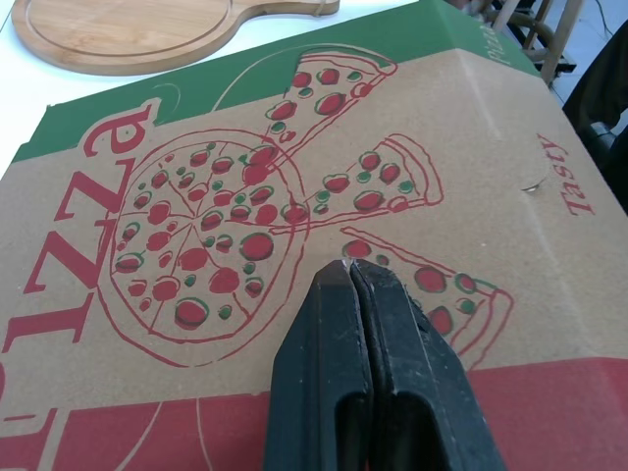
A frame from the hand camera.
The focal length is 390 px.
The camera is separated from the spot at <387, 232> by 4.4 inches.
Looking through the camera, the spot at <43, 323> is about 5.0 inches away.
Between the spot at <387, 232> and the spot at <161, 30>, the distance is 12.2 inches.
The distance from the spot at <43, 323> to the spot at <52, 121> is 5.0 inches.
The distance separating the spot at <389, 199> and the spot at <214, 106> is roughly 3.8 inches.
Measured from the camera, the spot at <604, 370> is 3.1 inches away.
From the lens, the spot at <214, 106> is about 6.8 inches away.
